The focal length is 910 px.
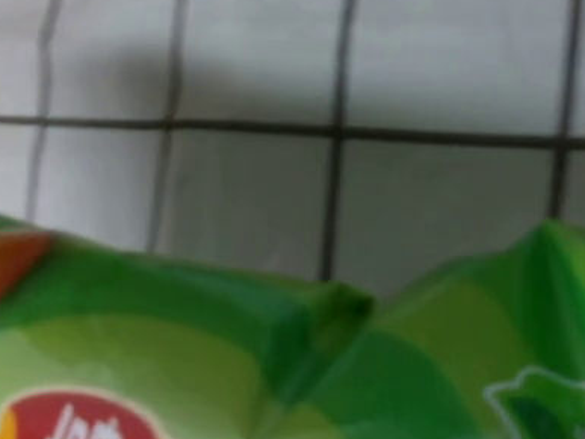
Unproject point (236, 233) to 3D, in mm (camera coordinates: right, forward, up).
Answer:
(-13, 210, -3)

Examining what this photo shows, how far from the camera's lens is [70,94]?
0.246m

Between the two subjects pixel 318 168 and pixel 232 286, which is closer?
pixel 232 286

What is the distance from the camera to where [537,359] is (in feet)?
0.361

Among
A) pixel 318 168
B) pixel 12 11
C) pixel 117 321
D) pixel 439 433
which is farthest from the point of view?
pixel 12 11

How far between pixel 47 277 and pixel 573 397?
0.084 metres

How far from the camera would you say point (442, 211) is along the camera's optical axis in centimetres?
18.1

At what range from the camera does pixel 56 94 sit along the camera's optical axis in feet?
0.817

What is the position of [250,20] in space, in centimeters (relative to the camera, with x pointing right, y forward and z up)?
(-1.0, 21.4, 4.6)

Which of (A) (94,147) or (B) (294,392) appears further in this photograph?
(A) (94,147)

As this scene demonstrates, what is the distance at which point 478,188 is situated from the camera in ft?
0.582

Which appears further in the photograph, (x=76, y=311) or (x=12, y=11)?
(x=12, y=11)

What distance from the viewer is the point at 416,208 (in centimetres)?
18.5

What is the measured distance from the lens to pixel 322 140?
0.199 metres

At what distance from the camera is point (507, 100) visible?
0.578ft

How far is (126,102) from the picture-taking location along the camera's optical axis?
0.768ft

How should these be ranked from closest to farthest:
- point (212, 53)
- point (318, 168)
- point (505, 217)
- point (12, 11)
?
point (505, 217) → point (318, 168) → point (212, 53) → point (12, 11)

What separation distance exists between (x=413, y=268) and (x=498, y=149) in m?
0.029

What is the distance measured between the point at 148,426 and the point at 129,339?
1.4 cm

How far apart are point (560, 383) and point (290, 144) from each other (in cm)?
10.8

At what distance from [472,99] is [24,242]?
8.8 cm

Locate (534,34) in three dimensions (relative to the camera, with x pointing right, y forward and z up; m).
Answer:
(0.046, 0.175, 0.036)

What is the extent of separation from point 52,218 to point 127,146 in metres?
0.031
